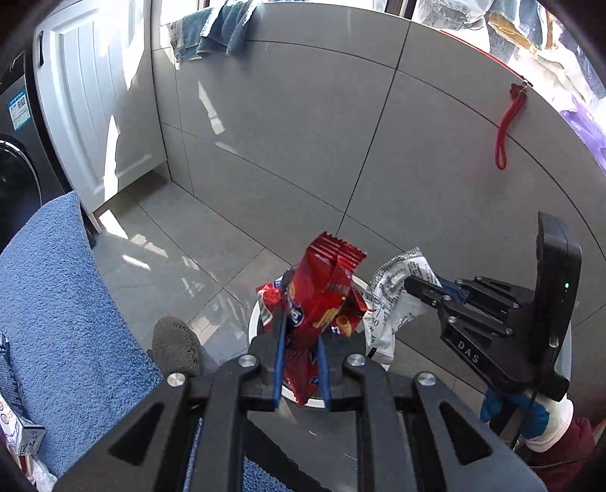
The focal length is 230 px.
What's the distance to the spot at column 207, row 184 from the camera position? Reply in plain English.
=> Maybe 0.741 m.
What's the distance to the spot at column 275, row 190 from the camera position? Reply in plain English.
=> Maybe 0.556 m.
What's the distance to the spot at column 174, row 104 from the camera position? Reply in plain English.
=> Maybe 0.546 m.
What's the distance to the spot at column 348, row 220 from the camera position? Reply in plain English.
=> Maybe 0.478 m.
